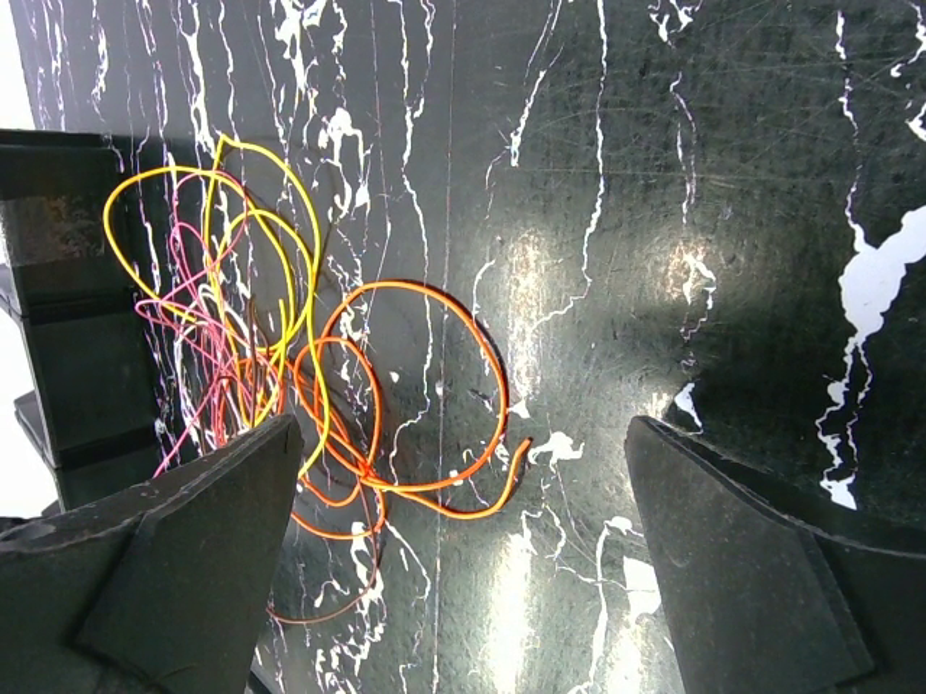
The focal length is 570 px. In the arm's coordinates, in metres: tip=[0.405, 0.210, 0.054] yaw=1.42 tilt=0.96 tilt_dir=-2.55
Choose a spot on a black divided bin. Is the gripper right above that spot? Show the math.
Black divided bin: at (88, 415)
Spot straight below the gripper: (556, 392)
Gap right in the picture ≈ -0.407 m
Gap up in the picture ≈ -0.089 m
Picture right, in the arm's axes = (cos(yaw), sin(yaw)) = (cos(1.42), sin(1.42)) = (0.150, 0.989)
Picture up, in the arm's axes = (-sin(yaw), cos(yaw)) = (-0.989, 0.150)
Move = gap right × picture right + gap up × picture up = -0.407 × (0.150, 0.989) + (-0.089) × (-0.989, 0.150) = (0.027, -0.416) m
Goal = tip + move = (0.405, 0.210) + (0.027, -0.416) = (0.432, -0.206) m
Distance to move = √(0.027² + (-0.416)²) = 0.417 m
Lined up (within 0.02 m)? 0.417 ≥ 0.02, so no
